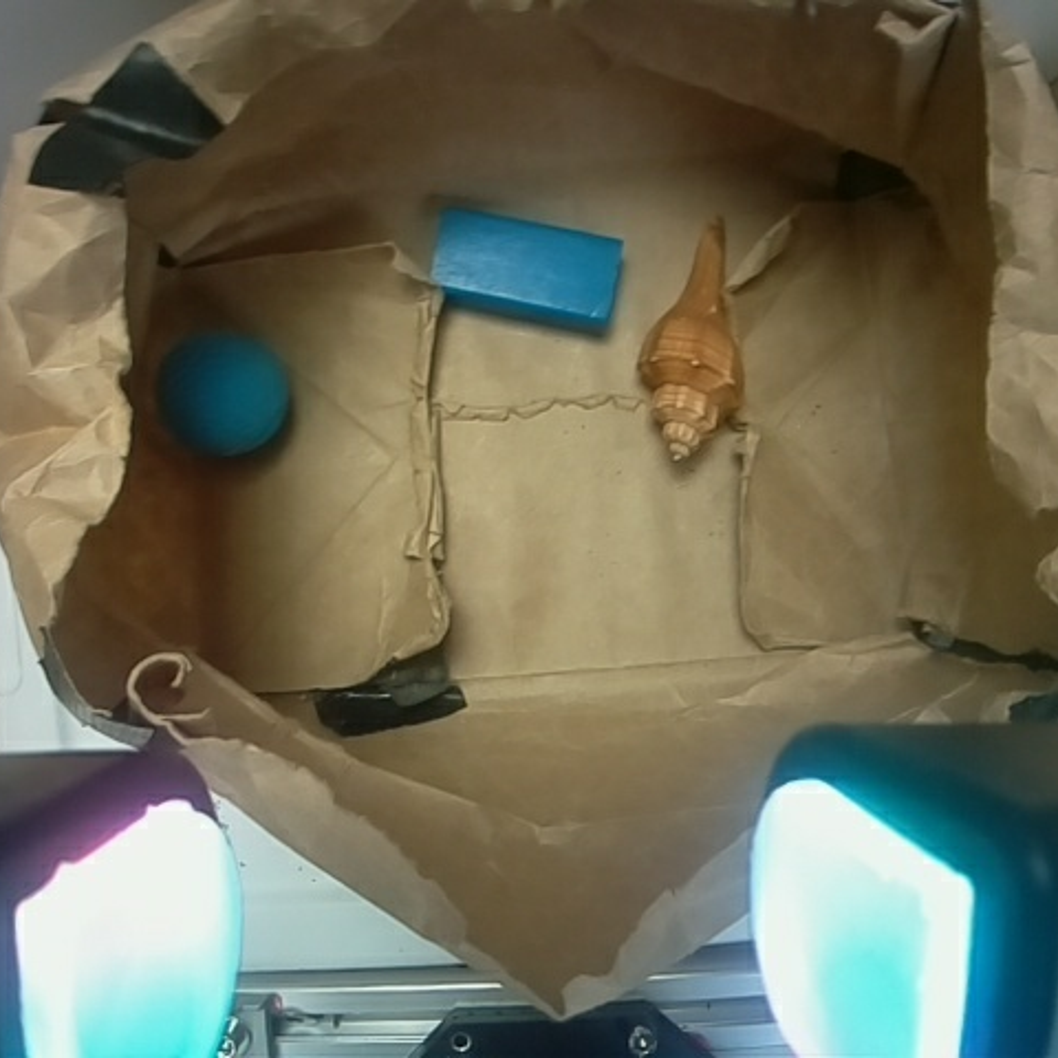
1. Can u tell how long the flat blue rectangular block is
~6cm
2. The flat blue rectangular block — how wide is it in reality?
~3cm
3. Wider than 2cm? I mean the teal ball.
yes
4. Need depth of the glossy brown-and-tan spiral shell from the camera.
~23cm
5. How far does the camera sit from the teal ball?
~23cm
